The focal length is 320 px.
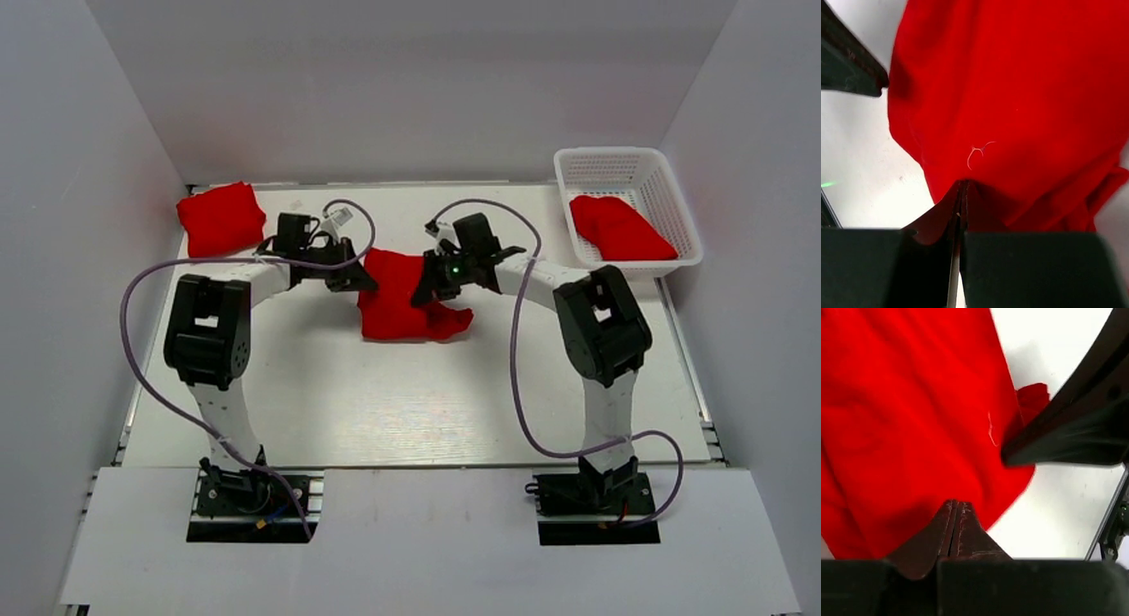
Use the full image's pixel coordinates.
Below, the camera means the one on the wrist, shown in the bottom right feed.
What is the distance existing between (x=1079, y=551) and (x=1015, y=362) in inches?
12.37

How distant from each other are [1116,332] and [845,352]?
0.142 m

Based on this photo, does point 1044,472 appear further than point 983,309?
Yes

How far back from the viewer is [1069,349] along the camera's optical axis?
40.9 cm

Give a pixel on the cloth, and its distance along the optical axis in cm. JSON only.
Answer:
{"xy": [879, 413], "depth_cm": 15.1}

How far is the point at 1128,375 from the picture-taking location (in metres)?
0.170

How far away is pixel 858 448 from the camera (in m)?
0.149

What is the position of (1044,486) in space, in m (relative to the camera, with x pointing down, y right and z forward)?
(0.030, 0.083, 0.380)

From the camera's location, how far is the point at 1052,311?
0.368 m

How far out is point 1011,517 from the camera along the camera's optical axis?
0.328 metres

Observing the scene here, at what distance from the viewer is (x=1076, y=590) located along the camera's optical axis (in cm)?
3.2

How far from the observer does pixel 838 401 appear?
5.57 inches

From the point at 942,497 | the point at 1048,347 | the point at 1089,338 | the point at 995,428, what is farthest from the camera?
the point at 1089,338

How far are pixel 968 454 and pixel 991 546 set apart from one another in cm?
11.2

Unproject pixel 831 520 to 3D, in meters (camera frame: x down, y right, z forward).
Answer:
(0.030, -0.072, 0.156)

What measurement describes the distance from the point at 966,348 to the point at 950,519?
116 mm

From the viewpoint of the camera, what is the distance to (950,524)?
109mm

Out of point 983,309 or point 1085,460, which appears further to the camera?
point 1085,460
